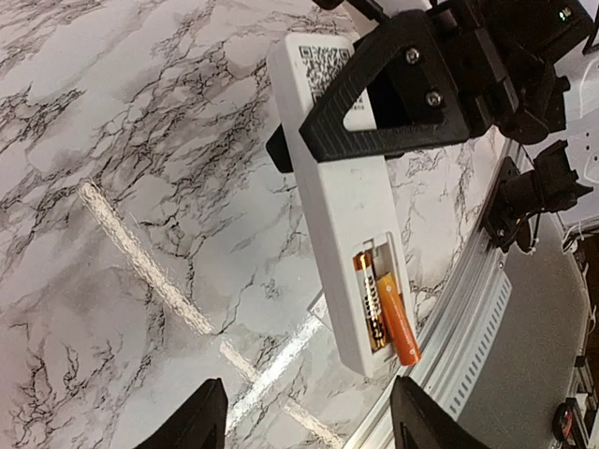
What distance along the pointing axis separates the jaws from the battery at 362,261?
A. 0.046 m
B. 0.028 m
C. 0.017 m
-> A
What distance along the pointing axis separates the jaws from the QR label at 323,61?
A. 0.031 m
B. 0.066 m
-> B
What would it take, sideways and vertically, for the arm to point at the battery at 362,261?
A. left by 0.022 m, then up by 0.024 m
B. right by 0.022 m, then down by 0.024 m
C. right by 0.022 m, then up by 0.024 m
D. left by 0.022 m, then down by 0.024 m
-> C
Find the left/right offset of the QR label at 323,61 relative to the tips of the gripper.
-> Right by 0.006 m.
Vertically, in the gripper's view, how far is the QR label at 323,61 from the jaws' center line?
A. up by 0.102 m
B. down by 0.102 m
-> A
